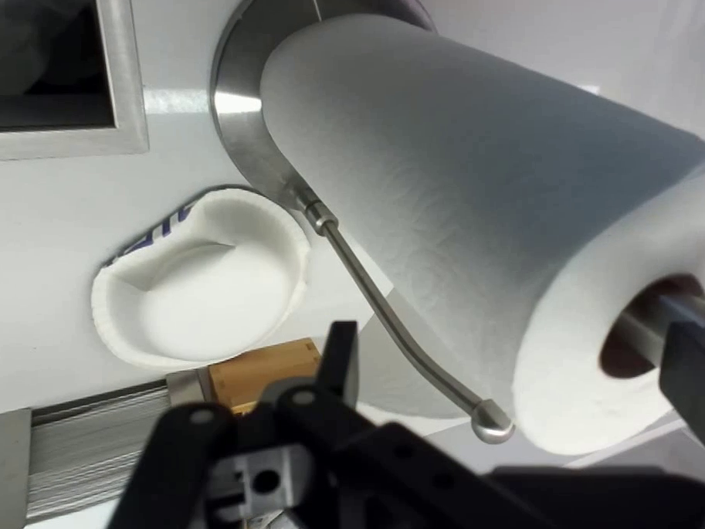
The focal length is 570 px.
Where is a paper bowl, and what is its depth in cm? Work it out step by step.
Location: (213, 285)
Endpoints: (115, 355), (294, 221)
Size in the image = √((294 − 115)² + (355 − 221)²) = 224 px
Real size ≈ 15.8 cm
Distance from the camera = focal length × real size ÷ size in the image = 570 × 15.8 ÷ 224 = 40.2 cm
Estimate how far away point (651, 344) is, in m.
0.166
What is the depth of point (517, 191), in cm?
16.7
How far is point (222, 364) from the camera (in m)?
0.457
